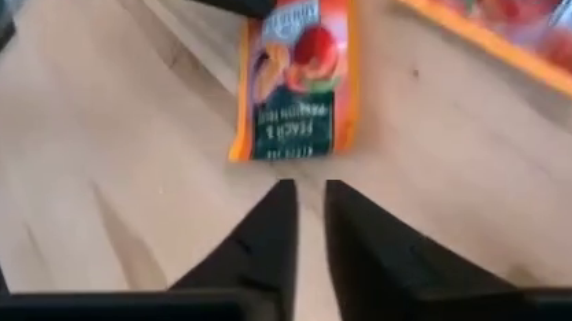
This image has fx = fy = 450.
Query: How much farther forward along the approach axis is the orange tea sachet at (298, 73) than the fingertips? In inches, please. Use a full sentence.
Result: Ignoring sideways offset, the orange tea sachet at (298, 73) is ahead of the fingertips along the gripper's pointing direction by 3.6 inches.
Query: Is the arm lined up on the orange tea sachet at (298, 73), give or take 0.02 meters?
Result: yes
